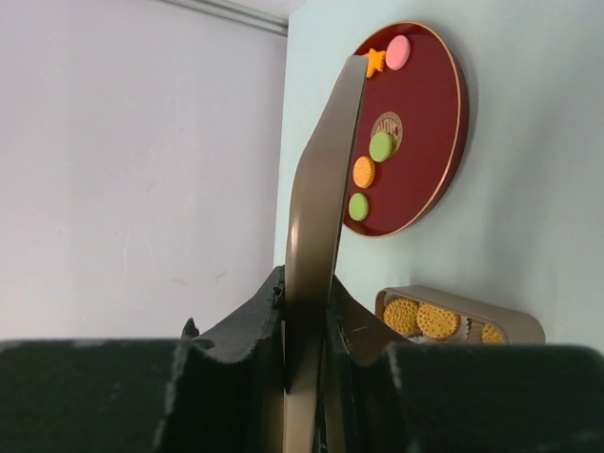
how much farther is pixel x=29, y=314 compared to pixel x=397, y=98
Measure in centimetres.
20.5 cm
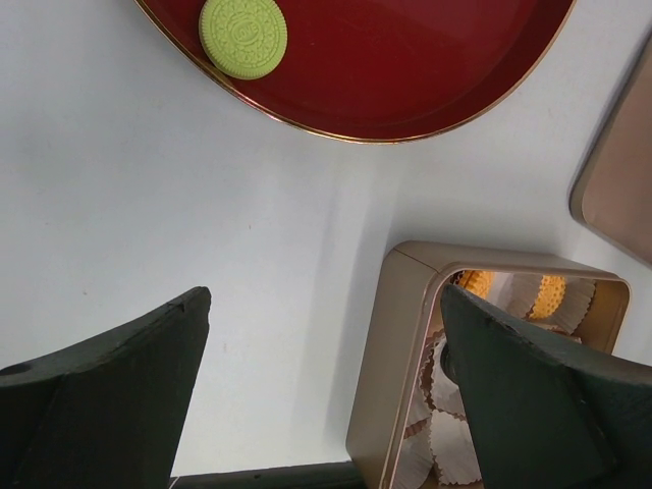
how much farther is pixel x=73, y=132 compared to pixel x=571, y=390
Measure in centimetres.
12.4 cm
